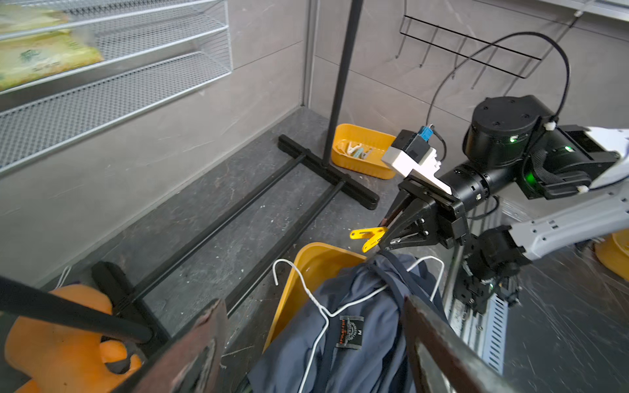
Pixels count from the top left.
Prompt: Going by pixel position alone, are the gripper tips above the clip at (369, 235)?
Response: no

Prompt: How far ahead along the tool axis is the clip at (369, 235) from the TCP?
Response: 18.3 cm

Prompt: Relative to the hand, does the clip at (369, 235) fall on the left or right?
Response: right

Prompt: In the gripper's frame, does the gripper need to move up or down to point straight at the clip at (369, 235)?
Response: down

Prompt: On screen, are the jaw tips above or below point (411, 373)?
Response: above

